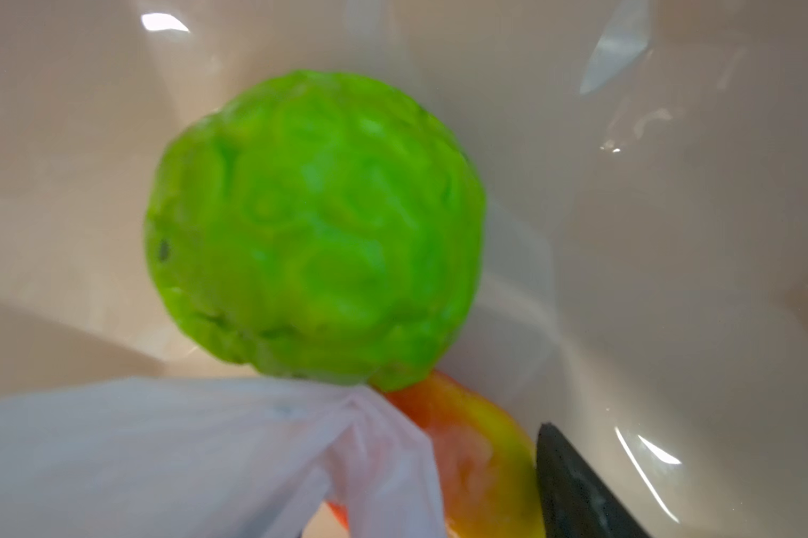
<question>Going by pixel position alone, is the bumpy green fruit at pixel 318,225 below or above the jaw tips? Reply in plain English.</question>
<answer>In the photo, the bumpy green fruit at pixel 318,225 is above the jaw tips.</answer>
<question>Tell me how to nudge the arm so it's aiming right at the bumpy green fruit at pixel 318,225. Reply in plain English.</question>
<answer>The end effector points straight at the bumpy green fruit at pixel 318,225 after shifting 1.7 centimetres left and 6.2 centimetres up.</answer>
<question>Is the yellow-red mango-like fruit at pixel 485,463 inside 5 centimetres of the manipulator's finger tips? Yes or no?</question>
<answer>Yes</answer>
